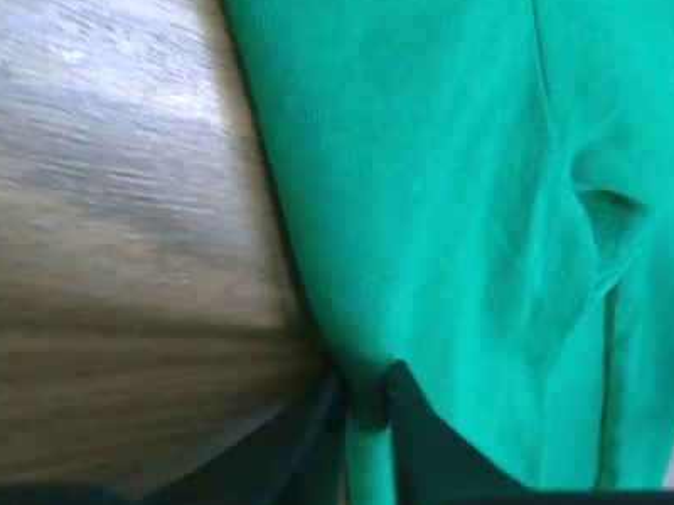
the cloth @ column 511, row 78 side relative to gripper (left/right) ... right
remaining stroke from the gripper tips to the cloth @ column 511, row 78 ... 5.5 centimeters
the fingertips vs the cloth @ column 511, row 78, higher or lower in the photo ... lower
